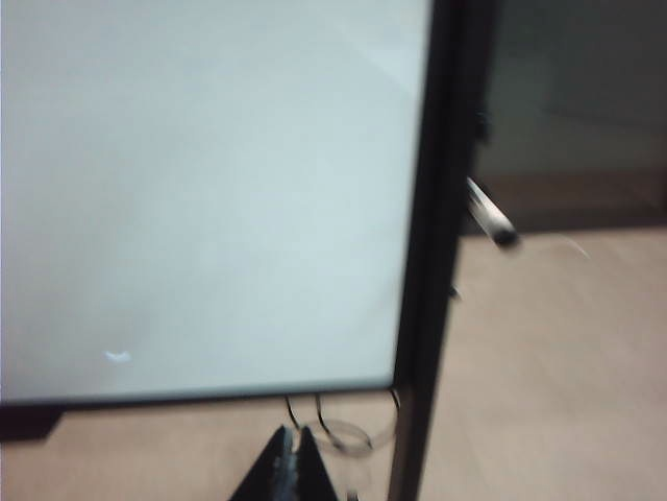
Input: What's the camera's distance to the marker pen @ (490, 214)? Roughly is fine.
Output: 12 in
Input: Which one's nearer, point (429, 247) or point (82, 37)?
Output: point (82, 37)
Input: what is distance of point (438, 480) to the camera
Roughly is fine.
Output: 43 in
